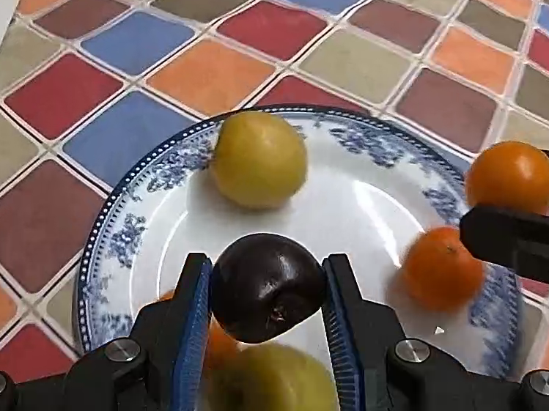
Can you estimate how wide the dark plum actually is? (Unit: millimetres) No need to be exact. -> 29 mm
